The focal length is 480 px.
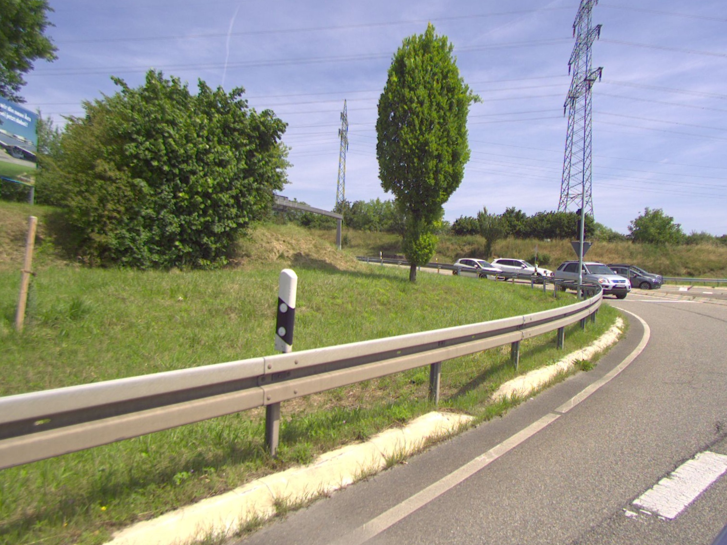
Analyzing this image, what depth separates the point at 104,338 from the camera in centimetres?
667

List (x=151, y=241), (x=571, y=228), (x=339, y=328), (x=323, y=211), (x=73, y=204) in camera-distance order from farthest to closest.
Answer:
(x=323, y=211), (x=571, y=228), (x=151, y=241), (x=73, y=204), (x=339, y=328)

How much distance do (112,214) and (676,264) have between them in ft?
194

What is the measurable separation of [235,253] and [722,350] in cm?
1309

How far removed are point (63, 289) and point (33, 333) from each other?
79.3 inches

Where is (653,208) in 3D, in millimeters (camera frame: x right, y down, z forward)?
(37588, -7968, 61285)

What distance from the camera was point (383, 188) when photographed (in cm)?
1527

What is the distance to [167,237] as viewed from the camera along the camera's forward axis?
12.9 meters

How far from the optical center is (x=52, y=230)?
13.2 m

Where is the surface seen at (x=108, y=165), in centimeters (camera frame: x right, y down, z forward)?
(-633, -255, 1201)

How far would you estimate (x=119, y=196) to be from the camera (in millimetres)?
12241

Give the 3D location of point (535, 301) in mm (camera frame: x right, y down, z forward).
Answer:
(6623, 1065, 18358)

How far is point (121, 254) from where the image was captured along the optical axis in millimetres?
12432

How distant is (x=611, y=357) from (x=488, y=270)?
2130 cm

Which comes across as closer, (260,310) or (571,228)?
(260,310)

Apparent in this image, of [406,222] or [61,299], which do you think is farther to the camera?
[406,222]

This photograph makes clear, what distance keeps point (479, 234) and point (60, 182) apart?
199 feet

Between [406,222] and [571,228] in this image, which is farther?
[571,228]

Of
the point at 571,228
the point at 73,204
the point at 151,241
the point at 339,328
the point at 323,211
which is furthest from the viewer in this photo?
the point at 323,211

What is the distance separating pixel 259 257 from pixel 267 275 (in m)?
3.38

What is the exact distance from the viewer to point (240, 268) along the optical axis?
14.9 metres

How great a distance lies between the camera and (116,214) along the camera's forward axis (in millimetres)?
11991

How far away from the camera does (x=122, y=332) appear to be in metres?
6.77
